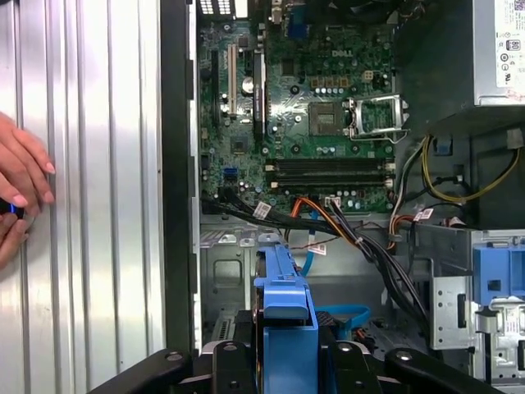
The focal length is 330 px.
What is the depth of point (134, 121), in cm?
42.2
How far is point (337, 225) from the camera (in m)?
0.356
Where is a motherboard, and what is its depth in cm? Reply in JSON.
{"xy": [277, 84], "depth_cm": 40.9}
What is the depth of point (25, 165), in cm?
39.1
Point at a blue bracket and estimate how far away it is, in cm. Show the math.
Pixel: (290, 344)
Edge pixels: (264, 321), (315, 317)
Apparent span = sqrt((315 - 264)^2 + (321 - 317)^2) = 51 px
Physical span: about 2.1 cm
Depth = focal length * physical span / apparent span = 330 * 2.1 / 51 = 13.6 cm
